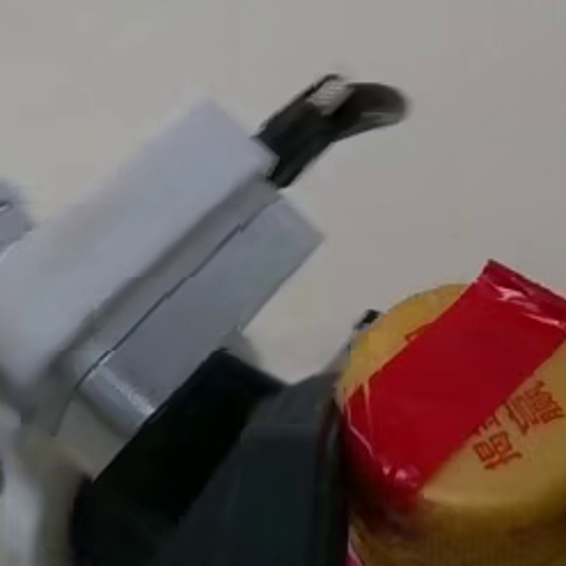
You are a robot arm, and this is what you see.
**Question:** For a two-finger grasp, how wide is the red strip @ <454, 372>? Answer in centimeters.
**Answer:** 1.1 cm

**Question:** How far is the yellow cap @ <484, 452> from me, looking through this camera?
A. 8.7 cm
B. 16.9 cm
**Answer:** A.

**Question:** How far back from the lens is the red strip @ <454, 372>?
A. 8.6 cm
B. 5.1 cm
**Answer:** A.

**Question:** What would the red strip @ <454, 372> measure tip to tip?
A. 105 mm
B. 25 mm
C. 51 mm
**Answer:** B.

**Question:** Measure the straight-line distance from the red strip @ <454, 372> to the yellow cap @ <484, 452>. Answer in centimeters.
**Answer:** 0.8 cm

